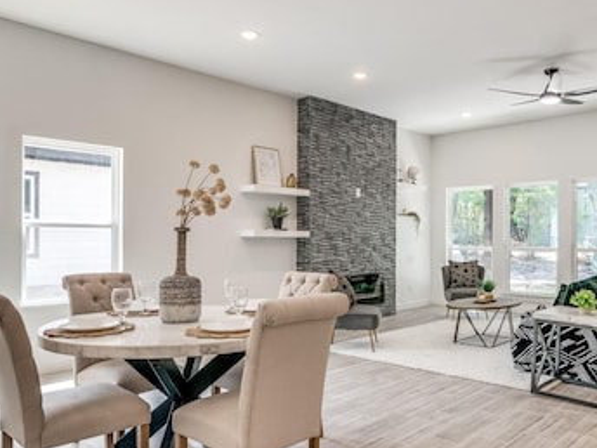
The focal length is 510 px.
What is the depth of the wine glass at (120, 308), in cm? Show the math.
Edge pixels: (123, 287), (123, 324)
Real size ≈ 17.4 cm
Apparent size = 324 - 287 = 37 px
Distance from the camera = focal length · real size / apparent size = 510 · 17.4 / 37 = 239.8 cm
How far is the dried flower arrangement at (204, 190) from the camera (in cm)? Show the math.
Edge pixels: (189, 161), (189, 228)
Real size ≈ 36.3 cm
Apparent size = 228 - 161 = 67 px
Distance from the camera = focal length · real size / apparent size = 510 · 36.3 / 67 = 276.3 cm
